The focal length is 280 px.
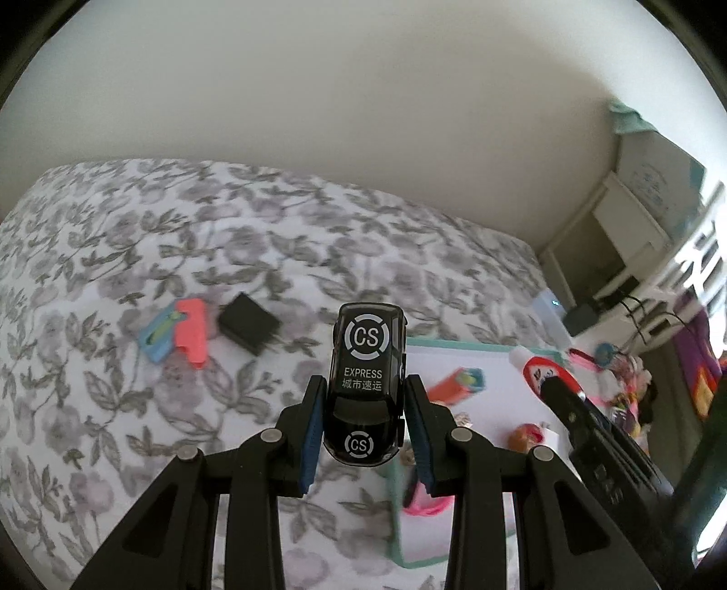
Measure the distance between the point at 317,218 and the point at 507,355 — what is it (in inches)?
12.56

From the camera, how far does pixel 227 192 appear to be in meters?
0.35

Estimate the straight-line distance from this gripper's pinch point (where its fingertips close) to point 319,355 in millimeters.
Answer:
147

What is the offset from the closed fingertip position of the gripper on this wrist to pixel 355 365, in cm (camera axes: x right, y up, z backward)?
(-0.2, 1.5, 2.8)

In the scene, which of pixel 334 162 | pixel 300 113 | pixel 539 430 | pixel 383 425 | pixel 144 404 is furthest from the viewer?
pixel 334 162

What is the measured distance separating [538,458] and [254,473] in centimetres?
7.8

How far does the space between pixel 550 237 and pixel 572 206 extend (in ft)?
0.33

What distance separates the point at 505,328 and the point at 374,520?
30.8cm

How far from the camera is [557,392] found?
0.438 feet

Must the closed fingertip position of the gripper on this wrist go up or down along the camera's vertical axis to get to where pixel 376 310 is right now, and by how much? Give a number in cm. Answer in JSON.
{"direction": "up", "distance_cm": 3.5}

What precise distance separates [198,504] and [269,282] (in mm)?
264

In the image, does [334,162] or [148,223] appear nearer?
[148,223]

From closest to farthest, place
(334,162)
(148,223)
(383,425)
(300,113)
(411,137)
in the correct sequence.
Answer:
(383,425) → (148,223) → (300,113) → (411,137) → (334,162)

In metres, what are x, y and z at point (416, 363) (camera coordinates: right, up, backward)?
(0.058, -0.055, -0.293)

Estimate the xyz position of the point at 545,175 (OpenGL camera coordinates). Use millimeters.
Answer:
(367, 275, -423)

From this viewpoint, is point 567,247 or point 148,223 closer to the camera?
point 148,223

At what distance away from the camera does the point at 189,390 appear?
0.21 metres

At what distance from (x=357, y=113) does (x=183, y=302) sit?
0.37m

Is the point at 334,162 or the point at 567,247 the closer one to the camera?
the point at 334,162

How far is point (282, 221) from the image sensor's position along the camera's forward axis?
35.1cm

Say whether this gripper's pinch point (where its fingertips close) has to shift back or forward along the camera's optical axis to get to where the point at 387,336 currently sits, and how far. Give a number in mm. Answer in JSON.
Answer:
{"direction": "back", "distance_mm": 25}

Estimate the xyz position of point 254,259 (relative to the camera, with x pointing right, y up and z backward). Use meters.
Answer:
(-0.125, 0.061, -0.304)

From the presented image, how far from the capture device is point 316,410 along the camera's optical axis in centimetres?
9.4

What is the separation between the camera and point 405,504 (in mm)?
204

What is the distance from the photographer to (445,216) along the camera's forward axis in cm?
47.1

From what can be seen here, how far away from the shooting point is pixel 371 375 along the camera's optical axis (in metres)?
0.10

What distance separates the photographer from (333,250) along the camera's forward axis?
1.104 feet
